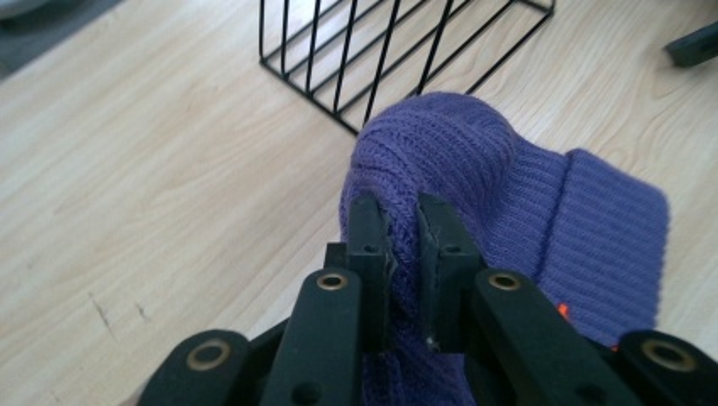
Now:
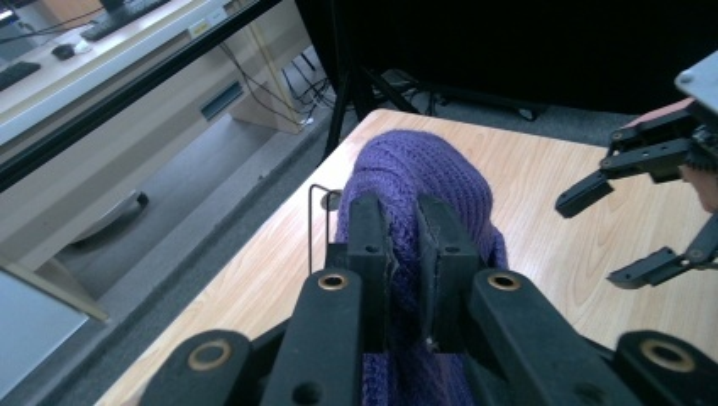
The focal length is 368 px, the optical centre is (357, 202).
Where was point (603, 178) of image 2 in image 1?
moved
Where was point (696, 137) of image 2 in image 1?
out of view
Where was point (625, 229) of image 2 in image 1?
out of view
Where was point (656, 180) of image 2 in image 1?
out of view
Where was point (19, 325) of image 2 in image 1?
out of view
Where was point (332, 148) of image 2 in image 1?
out of view
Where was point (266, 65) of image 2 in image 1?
out of view
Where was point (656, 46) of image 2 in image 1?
out of view
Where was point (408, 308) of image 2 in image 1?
moved
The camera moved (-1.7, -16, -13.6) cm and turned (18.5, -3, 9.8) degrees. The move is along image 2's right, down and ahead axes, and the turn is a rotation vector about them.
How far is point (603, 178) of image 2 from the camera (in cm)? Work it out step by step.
In image 1: it moved, so can't triangulate
Depth: about 26.1 cm
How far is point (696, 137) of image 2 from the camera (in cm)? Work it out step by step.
In image 1: out of view, so can't triangulate
Depth: about 22.6 cm
